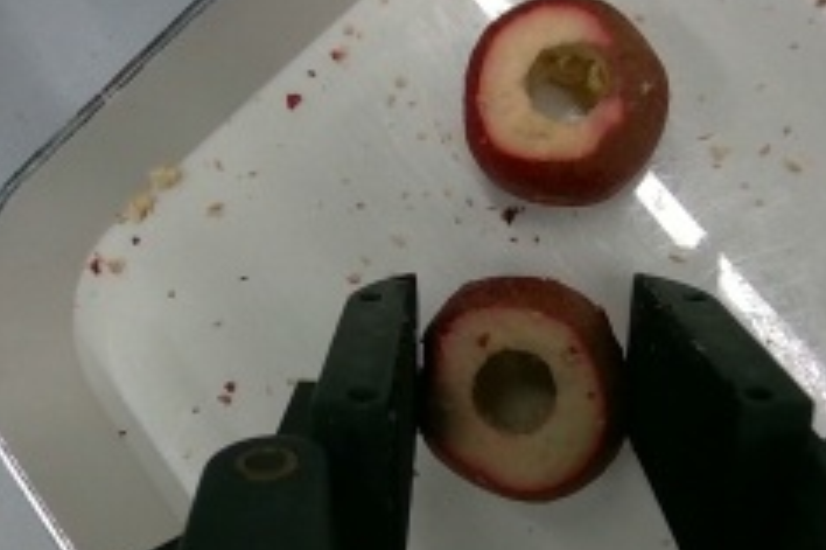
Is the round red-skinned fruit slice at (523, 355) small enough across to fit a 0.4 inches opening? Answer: nope
